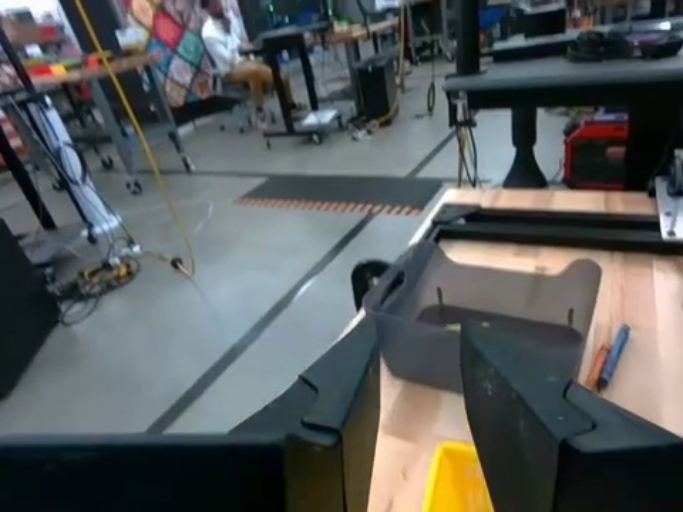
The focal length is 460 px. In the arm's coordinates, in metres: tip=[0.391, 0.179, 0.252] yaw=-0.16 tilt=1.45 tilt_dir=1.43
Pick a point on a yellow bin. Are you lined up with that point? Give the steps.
Yellow bin: at (456, 488)
Where the gripper would land if it went straight down: below the image
Gap right in the image ≈ 0.005 m
Gap up in the image ≈ 0.122 m
Image right, in the arm's axes = (cos(yaw), sin(yaw)) = (cos(-0.16), sin(-0.16)) = (0.987, -0.159)
Image up, in the arm's axes = (-sin(yaw), cos(yaw)) = (0.159, 0.987)
Move = gap right · image right + gap up · image up = 0.005 · (0.987, -0.159) + 0.122 · (0.159, 0.987) = (0.024, 0.120) m
Goal = tip + move = (0.391, 0.179) + (0.024, 0.120) = (0.415, 0.299) m
Length of the move = √(0.024² + 0.120²) = 0.122 m
Lined up (within 0.02 m)? 0.122 ≥ 0.02, so no
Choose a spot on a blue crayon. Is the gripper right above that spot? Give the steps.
Blue crayon: at (621, 342)
Where the gripper would land if it went straight down: below the image
Gap right in the image ≈ 0.181 m
Gap up in the image ≈ 0.268 m
Image right, in the arm's axes = (cos(yaw), sin(yaw)) = (cos(-0.16), sin(-0.16)) = (0.987, -0.159)
Image up, in the arm's axes = (-sin(yaw), cos(yaw)) = (0.159, 0.987)
Move = gap right · image right + gap up · image up = 0.181 · (0.987, -0.159) + 0.268 · (0.159, 0.987) = (0.221, 0.236) m
Goal = tip + move = (0.391, 0.179) + (0.221, 0.236) = (0.612, 0.415) m
Length of the move = √(0.221² + 0.236²) = 0.323 m
Lined up (within 0.02 m)? 0.323 ≥ 0.02, so no
